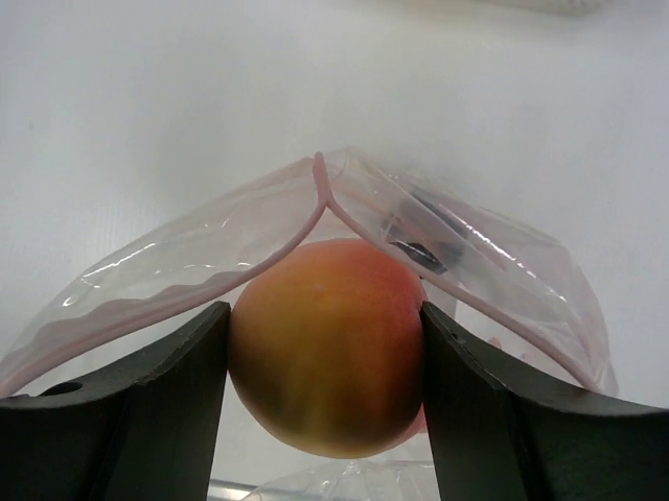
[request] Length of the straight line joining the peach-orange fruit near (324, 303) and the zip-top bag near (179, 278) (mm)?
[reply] They're about 231 millimeters apart.
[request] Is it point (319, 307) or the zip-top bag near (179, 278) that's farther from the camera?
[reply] The zip-top bag near (179, 278) is farther.
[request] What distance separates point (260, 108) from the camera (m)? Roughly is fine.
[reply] I'd estimate 0.34 meters.
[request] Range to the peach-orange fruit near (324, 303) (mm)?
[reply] Approximately 123 millimeters.
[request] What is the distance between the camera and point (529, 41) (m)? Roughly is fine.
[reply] Estimated at 0.34 meters.
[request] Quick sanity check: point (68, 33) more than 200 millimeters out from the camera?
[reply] Yes
